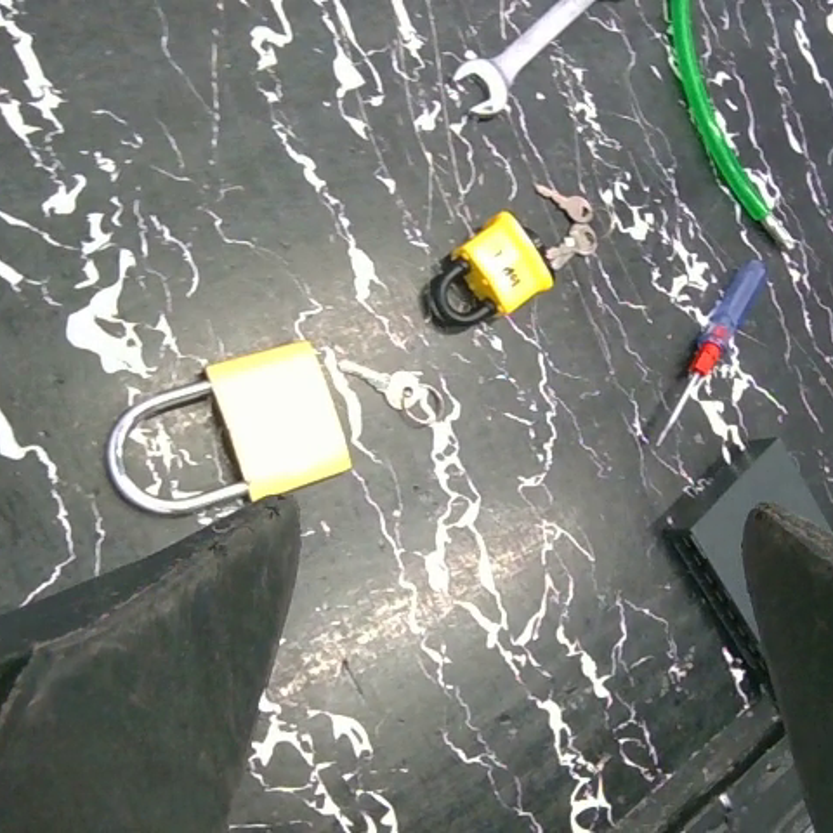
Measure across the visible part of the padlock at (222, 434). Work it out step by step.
Actual span ~ 10.0 cm
Edge pixels: (109, 465), (333, 405)
Span in the image = sqrt((333 - 109)**2 + (465 - 405)**2) = 232 px
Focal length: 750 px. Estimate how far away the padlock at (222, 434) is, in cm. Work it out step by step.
Depth = focal length * actual span / span in the image = 750 * 10.0 / 232 = 32.3 cm
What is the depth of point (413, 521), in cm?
39.3
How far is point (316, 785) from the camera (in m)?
0.35
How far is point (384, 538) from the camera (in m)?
0.39
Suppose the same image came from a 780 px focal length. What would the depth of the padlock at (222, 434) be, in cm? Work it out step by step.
Depth = focal length * actual span / span in the image = 780 * 10.0 / 232 = 33.6 cm
